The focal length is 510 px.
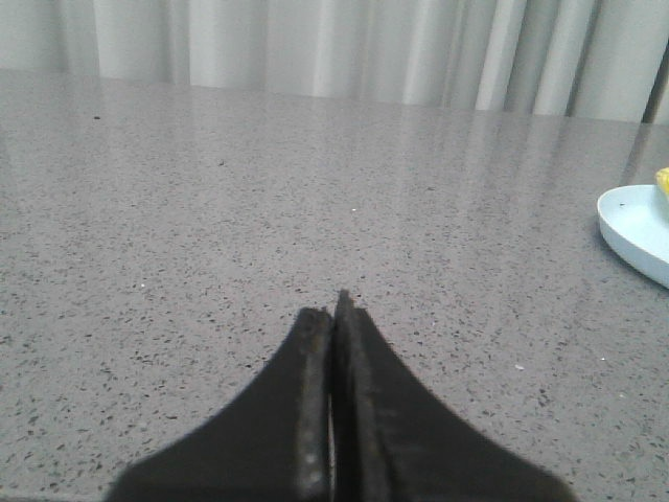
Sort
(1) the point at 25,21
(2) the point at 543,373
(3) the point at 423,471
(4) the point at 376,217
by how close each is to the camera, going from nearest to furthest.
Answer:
1. (3) the point at 423,471
2. (2) the point at 543,373
3. (4) the point at 376,217
4. (1) the point at 25,21

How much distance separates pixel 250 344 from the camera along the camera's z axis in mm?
234

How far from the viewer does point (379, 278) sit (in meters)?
0.296

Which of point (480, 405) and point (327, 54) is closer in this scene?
point (480, 405)

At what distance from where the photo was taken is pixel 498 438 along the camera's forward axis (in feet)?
0.649

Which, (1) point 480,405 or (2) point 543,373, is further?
(2) point 543,373

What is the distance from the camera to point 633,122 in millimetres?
742

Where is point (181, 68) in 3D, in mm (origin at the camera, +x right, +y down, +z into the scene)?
(-219, -227, 734)

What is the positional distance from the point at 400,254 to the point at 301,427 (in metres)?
0.258

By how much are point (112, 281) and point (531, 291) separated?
9.11 inches

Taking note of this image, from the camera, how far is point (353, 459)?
0.079 meters

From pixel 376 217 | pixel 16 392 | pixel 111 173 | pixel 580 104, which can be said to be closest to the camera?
pixel 16 392

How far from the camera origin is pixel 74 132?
0.489m

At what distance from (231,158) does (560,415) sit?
341 millimetres

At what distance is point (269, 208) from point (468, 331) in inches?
6.84

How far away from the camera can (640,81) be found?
0.726m

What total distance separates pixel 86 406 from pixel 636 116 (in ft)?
2.612

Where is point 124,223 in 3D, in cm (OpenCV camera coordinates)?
(-13.5, -0.3, 33.0)

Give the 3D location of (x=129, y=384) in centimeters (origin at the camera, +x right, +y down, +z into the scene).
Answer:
(-8.3, 6.3, 20.7)

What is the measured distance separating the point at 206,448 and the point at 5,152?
455 mm

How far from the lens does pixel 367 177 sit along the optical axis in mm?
447

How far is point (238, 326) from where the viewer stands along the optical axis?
0.803ft
